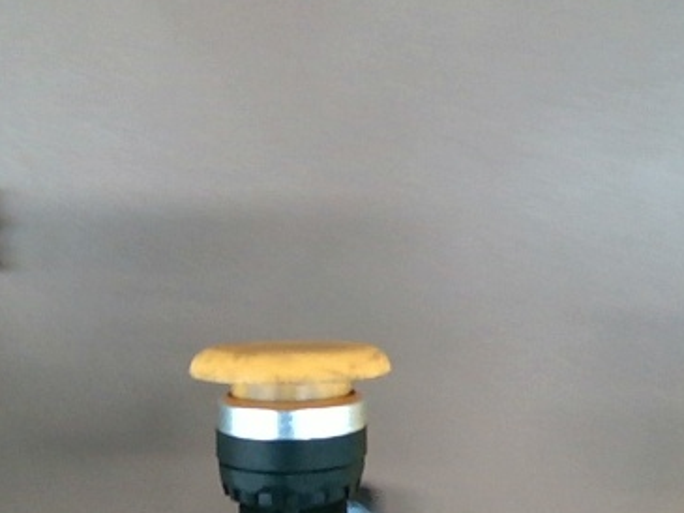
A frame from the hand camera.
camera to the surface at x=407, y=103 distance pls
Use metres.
0.316 metres
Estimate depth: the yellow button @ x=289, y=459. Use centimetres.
12.8 centimetres
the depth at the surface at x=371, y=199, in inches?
12.6 inches
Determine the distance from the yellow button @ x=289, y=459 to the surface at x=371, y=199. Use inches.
8.0 inches
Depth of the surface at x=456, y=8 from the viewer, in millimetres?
311 millimetres
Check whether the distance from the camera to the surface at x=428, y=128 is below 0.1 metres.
nope
